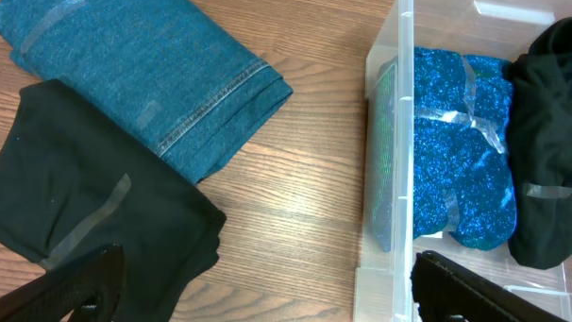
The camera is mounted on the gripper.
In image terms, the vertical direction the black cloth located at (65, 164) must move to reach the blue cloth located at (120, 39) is up.
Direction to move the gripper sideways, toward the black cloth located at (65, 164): left.
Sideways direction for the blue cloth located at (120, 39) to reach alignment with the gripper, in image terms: right.
